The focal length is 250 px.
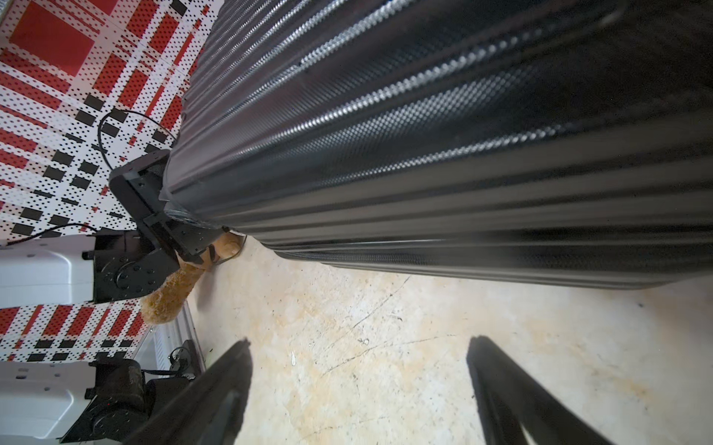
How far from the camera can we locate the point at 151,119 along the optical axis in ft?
1.690

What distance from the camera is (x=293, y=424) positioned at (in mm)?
300

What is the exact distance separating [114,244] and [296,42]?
0.342 metres

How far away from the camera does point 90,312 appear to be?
556mm

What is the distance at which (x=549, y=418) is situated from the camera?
0.062 metres

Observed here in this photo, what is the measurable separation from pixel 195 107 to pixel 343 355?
0.886 feet

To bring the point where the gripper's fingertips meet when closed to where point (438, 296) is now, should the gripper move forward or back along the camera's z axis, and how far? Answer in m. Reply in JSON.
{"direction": "forward", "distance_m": 0.156}

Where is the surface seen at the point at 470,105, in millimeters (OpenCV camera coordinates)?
(31, -29, 67)

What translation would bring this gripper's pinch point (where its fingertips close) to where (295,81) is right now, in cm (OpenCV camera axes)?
(-2.4, -10.1, 0.1)

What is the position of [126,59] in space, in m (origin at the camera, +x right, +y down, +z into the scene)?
(-0.432, -0.282, 0.468)

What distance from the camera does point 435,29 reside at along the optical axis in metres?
0.064

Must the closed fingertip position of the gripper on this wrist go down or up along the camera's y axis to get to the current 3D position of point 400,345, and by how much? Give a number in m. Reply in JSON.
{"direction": "down", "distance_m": 0.069}

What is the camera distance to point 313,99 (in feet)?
0.302

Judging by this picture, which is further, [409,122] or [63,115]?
[63,115]

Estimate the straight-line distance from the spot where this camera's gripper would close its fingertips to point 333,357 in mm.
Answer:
230

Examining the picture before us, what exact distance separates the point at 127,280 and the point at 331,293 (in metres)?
0.239

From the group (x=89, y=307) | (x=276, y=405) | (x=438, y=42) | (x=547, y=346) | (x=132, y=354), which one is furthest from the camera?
(x=132, y=354)

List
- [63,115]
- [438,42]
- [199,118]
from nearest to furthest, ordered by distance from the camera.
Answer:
[438,42]
[199,118]
[63,115]

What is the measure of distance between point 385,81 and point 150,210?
338 millimetres

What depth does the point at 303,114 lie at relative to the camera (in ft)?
0.315

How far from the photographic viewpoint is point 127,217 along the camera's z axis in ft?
1.797

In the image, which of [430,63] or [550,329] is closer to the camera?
[430,63]

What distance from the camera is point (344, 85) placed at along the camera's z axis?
0.084 meters

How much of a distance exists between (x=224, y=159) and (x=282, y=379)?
1.002ft

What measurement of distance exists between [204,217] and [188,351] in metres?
0.417

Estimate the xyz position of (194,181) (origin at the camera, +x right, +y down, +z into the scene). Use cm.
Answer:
(-10.2, -2.3, 15.8)

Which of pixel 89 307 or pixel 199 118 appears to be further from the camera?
pixel 89 307
